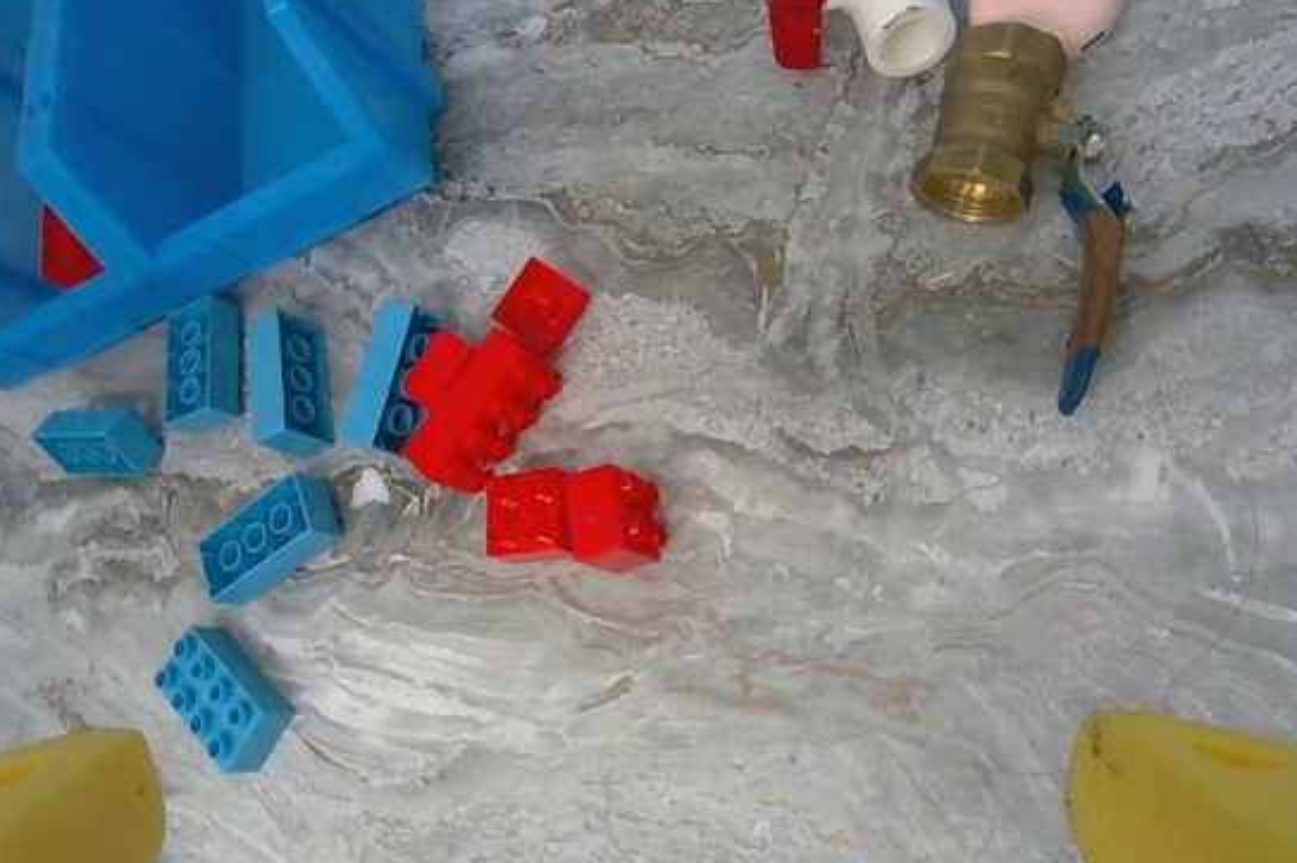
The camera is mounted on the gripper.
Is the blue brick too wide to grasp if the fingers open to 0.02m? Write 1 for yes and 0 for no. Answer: 1
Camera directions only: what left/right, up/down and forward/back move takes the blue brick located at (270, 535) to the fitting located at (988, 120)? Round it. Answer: Right by 0.27m; up by 0.15m; back by 0.11m
